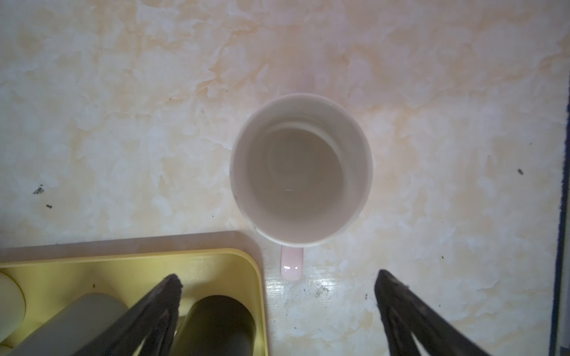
estimated 3D distance, the yellow plastic tray at 220,271 to the mug at 301,166: 14 centimeters.
width of the mug at 301,166 in scene: 8 centimeters.
the mug at 301,166 depth estimate: 21 centimeters.
